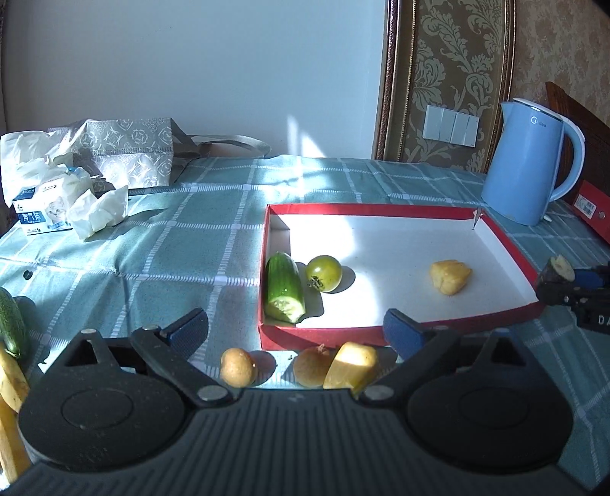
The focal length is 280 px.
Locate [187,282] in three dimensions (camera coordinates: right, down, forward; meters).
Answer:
(-0.109, 0.041, 0.272)

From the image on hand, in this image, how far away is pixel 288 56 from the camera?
58.6 centimetres

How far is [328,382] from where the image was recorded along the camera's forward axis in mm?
169

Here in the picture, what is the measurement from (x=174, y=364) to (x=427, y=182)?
1.898 feet

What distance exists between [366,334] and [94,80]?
903mm

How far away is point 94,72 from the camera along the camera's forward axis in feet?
1.798

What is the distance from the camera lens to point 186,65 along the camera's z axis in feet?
1.918

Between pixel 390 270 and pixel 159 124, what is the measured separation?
40.5 centimetres

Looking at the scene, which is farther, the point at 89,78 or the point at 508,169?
the point at 89,78

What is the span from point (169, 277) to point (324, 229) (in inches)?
7.62

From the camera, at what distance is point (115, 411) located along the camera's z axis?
4.7 centimetres

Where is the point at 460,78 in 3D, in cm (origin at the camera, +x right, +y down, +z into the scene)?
(42.4, -42.0, 54.9)

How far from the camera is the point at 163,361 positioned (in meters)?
0.074

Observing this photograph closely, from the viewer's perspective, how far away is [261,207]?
0.407 metres

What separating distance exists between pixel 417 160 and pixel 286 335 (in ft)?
2.120

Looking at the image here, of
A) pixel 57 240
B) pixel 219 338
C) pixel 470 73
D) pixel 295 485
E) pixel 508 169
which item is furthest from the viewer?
pixel 470 73

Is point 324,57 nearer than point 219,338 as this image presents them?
No

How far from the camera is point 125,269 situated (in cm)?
28.1

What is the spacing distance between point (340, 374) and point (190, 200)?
1.139ft

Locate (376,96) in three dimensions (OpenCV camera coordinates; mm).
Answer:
(193, -347, 595)

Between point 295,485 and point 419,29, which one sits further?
point 419,29

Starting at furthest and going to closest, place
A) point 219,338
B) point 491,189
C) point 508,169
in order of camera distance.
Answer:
point 491,189, point 508,169, point 219,338

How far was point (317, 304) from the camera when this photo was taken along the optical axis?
10.12 inches
